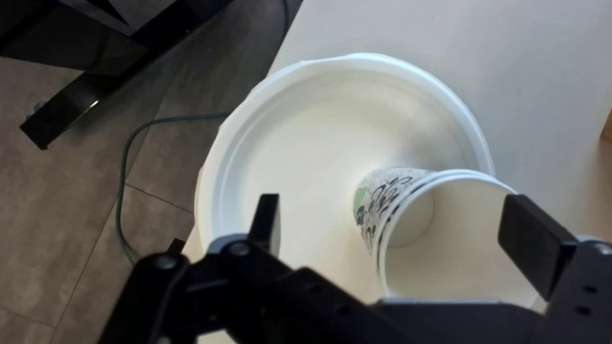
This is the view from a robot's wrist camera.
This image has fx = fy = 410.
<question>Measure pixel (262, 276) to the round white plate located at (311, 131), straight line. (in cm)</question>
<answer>approx. 21 cm</answer>
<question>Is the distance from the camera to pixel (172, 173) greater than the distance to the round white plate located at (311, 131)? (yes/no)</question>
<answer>yes</answer>
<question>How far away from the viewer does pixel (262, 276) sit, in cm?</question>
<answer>approx. 10 cm</answer>
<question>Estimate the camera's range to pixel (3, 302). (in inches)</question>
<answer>approx. 46 in</answer>
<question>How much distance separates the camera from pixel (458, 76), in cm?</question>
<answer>approx. 31 cm</answer>
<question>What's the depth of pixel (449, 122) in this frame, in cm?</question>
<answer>approx. 31 cm</answer>
